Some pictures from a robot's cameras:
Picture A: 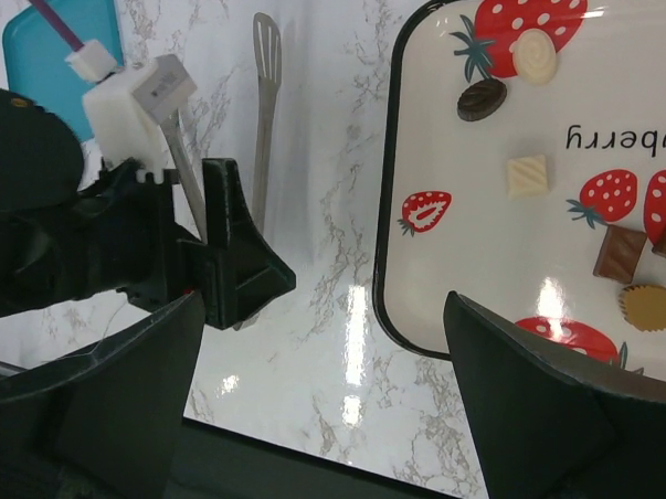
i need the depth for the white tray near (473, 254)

Somewhere near 32.0 cm.

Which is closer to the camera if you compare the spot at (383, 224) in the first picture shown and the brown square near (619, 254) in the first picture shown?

Should be the brown square near (619, 254) in the first picture shown.

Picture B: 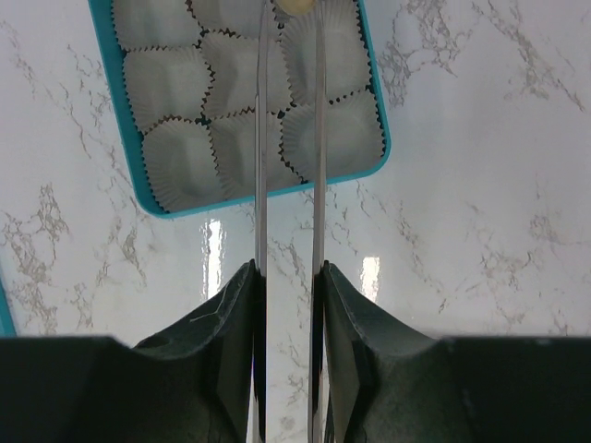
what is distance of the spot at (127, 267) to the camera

Close to 32.6 cm.

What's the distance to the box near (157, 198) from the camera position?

Approximately 28.5 cm.

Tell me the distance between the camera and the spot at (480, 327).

I'd estimate 30.2 cm.

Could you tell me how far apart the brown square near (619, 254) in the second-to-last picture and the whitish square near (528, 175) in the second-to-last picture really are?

The distance is about 7.5 cm.

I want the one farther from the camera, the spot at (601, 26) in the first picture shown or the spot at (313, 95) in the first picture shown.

The farther one is the spot at (313, 95) in the first picture shown.

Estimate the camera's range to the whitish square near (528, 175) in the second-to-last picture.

29.4 cm.

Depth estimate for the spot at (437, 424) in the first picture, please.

Approximately 33.6 cm.

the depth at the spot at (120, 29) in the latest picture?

The depth is 28.0 cm.

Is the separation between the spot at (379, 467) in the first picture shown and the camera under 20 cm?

nope

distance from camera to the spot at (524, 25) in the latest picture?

Maybe 27.6 cm.

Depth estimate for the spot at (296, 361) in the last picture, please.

It's about 31.9 cm away.

